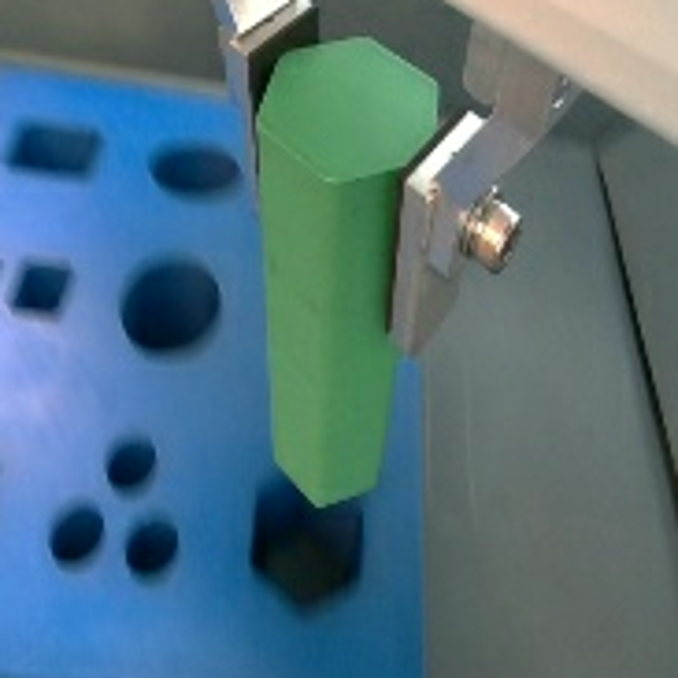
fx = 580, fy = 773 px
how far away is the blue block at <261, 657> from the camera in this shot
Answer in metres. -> Approx. 0.183 metres.
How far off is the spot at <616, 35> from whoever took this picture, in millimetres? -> Approx. 72 millimetres.
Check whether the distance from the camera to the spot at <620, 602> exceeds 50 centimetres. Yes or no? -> No.
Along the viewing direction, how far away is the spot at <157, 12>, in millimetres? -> Approx. 374 millimetres.
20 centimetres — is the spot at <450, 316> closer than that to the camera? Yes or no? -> No.
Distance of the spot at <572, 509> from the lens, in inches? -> Approx. 11.0 inches.
